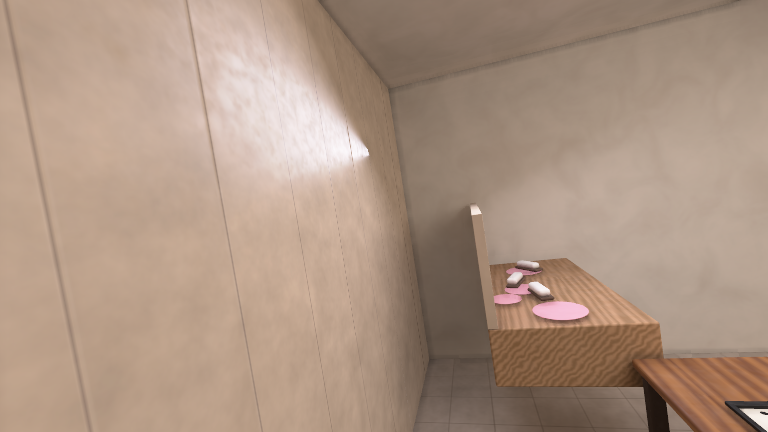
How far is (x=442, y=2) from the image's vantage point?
1829 mm

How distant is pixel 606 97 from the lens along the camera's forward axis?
264.1cm

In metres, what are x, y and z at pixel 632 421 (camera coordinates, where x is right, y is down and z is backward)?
(1.571, 1.299, -2.032)

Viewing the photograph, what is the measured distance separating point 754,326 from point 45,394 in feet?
13.113

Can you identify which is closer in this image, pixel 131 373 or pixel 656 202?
pixel 131 373

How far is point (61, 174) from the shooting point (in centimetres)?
50.1

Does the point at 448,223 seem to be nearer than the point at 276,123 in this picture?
No

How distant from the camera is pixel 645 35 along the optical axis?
8.338ft

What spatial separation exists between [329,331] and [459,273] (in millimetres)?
2015

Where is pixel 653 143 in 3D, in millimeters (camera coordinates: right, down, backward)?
(2167, -583, -2584)

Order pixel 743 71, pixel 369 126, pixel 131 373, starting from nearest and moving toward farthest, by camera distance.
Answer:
pixel 131 373 → pixel 369 126 → pixel 743 71

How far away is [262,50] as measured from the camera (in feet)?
3.579

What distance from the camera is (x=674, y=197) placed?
8.456ft

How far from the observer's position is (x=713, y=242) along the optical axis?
8.320 feet

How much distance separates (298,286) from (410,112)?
2.367 meters

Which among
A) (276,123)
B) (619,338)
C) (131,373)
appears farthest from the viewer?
(619,338)

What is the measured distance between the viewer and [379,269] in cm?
202.2

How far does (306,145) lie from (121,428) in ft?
3.309

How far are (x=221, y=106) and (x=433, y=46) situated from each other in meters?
1.938

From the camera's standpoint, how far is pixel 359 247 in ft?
5.679

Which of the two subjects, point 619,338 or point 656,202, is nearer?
point 619,338

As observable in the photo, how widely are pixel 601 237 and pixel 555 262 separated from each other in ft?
1.570

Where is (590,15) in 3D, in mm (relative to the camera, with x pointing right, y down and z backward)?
(1448, -1406, -2253)
